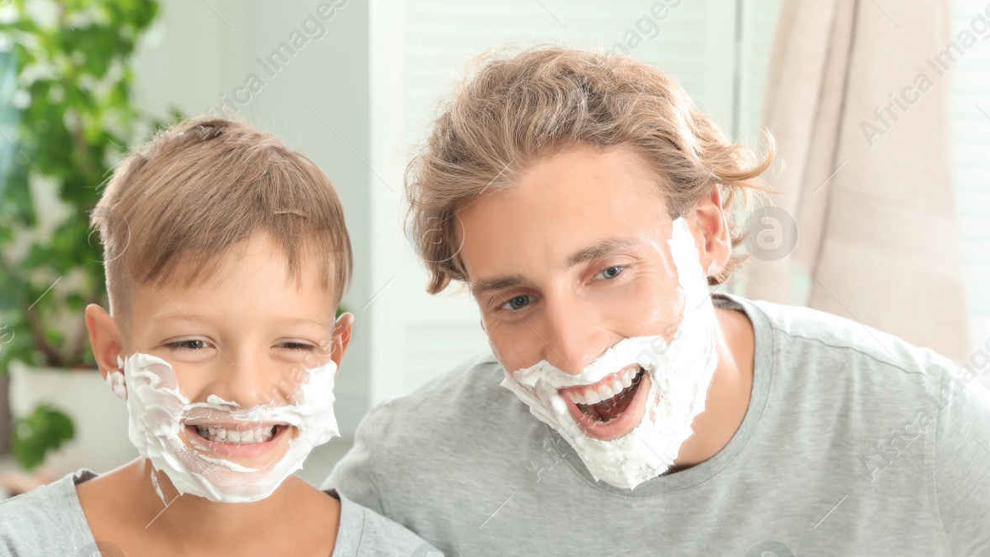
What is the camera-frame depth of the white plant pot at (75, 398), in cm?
215.0
